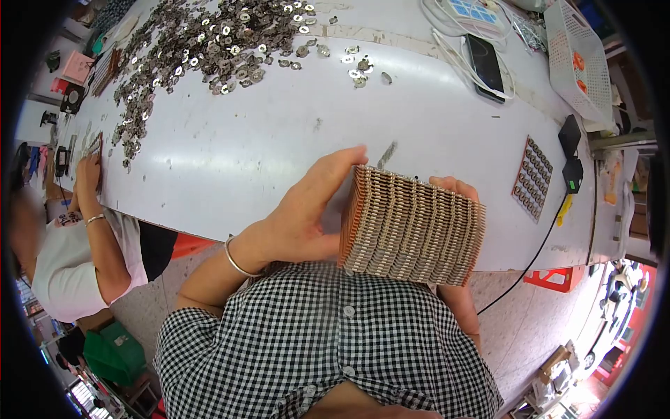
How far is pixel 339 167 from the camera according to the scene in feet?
0.626

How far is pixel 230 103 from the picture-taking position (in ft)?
0.979

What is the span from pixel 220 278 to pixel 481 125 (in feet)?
1.548

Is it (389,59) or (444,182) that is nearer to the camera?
(444,182)

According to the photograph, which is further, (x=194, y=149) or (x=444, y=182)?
(x=194, y=149)

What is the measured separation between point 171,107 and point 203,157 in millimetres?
160

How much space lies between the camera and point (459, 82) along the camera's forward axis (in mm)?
293

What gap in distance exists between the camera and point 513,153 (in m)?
0.299

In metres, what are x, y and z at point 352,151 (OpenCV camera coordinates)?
(0.014, -0.049, 0.192)

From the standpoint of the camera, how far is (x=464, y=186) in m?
0.182

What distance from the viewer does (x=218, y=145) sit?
301mm

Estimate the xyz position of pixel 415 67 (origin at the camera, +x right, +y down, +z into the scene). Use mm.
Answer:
(133, -235, 294)

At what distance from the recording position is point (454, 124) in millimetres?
295

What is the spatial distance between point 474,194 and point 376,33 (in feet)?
1.071

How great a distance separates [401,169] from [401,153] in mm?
24

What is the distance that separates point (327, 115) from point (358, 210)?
200mm

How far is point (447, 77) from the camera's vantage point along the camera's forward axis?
0.293m

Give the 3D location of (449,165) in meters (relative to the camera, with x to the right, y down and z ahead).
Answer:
(0.175, -0.062, 0.299)

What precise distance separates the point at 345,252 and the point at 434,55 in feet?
1.238

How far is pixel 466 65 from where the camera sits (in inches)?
11.19
